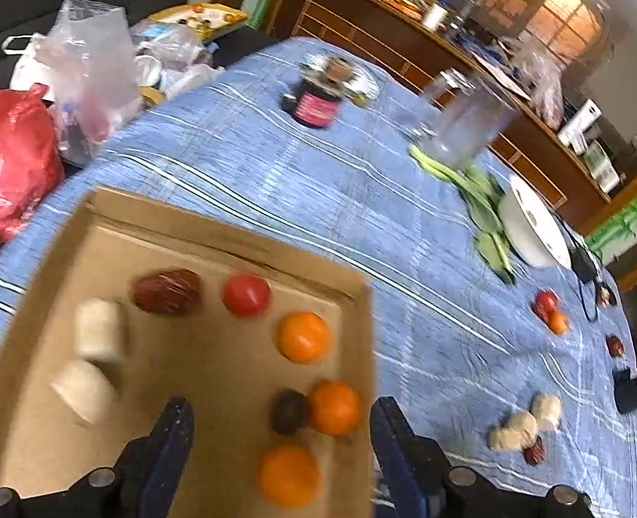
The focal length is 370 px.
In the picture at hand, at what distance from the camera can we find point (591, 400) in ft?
1.216

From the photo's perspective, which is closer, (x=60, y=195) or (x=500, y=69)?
(x=60, y=195)

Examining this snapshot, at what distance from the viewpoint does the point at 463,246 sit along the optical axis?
1.308 feet

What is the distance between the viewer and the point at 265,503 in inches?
6.83

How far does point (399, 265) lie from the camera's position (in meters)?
0.343

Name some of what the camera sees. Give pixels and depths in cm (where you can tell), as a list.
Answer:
- dark plum (289, 410): 19.7 cm
- brown date (166, 292): 20.0 cm
- orange (303, 336): 22.5 cm
- cardboard box (347, 377)
- red tomato (246, 294): 22.6 cm
- desk (344, 203): 33.6 cm

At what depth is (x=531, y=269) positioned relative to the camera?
1.556 ft

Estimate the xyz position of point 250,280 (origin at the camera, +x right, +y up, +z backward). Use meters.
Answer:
(-0.043, -0.014, -0.230)

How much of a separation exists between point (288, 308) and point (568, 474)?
1.249 feet

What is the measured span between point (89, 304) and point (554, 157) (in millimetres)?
1098

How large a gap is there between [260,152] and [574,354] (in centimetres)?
48.1

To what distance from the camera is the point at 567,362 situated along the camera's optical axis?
39.9 centimetres

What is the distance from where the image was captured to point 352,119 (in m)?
0.470

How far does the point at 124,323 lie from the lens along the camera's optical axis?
196mm

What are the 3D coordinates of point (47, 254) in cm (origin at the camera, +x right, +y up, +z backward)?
(-14.8, 0.7, -16.3)

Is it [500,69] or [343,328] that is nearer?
[343,328]

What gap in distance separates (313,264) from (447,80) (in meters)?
0.323

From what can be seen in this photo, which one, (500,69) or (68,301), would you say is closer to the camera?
(68,301)
